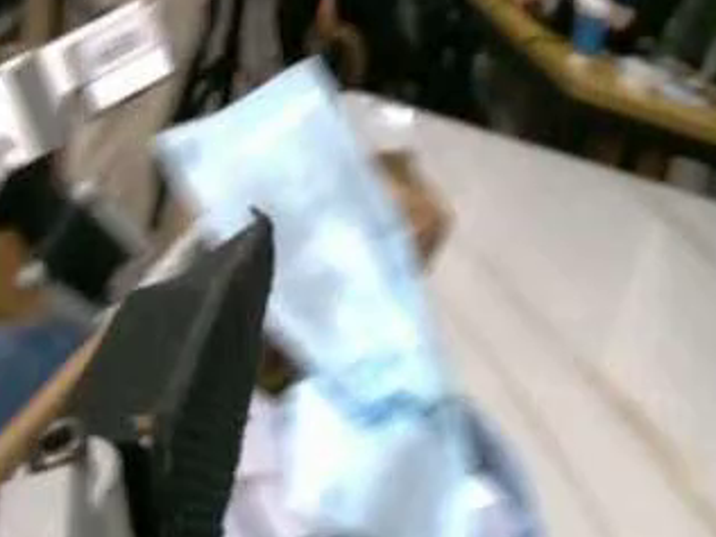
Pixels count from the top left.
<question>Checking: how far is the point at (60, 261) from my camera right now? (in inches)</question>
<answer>Roughly 11.2 inches</answer>
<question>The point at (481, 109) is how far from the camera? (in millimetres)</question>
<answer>Roughly 2508 millimetres</answer>
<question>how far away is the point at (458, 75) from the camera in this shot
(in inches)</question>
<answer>Roughly 102.3 inches</answer>
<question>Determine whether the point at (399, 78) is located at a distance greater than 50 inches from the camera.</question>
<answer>Yes</answer>
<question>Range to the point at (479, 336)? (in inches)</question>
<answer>Roughly 20.2 inches</answer>
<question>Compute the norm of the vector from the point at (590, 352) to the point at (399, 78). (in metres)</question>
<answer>Roughly 2.373 metres</answer>
